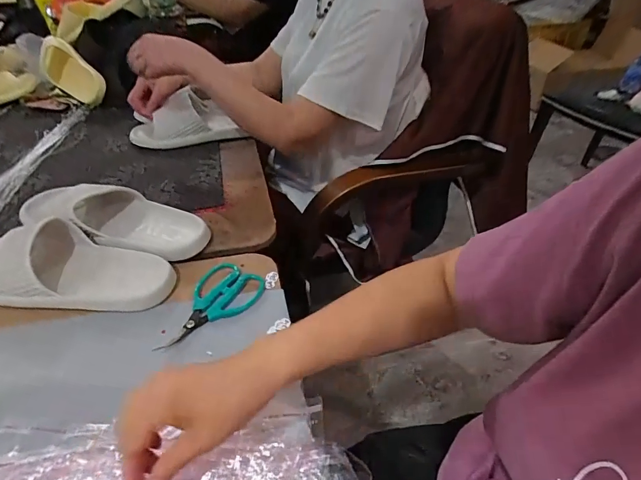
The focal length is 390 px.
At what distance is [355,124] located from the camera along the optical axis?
78.6cm

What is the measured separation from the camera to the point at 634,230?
7.78 inches

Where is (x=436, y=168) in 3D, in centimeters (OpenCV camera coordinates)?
(25.5, -15.8, 87.1)

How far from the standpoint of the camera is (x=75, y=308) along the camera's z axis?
487mm

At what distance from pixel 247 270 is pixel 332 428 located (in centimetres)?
71.5

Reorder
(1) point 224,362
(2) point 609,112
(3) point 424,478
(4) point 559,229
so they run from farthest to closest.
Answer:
1. (2) point 609,112
2. (3) point 424,478
3. (1) point 224,362
4. (4) point 559,229

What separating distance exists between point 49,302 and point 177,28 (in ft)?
3.573

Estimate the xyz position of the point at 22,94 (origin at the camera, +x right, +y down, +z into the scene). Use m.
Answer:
(-0.791, -0.385, 1.043)

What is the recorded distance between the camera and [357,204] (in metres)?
0.882

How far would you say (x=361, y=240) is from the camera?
990 mm

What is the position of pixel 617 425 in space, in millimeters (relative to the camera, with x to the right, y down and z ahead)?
(147, 92, 196)

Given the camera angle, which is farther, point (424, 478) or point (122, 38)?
point (122, 38)

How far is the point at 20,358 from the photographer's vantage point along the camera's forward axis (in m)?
0.440

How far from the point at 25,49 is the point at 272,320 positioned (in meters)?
1.200

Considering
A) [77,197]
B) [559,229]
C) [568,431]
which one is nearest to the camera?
[568,431]

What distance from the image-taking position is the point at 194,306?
492 mm

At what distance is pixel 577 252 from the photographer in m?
0.225

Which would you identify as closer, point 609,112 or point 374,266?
point 374,266

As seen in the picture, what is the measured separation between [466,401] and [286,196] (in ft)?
2.585

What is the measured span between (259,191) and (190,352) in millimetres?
335

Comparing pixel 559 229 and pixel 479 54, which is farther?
pixel 479 54

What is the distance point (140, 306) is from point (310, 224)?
478 millimetres

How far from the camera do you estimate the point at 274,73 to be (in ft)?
3.611
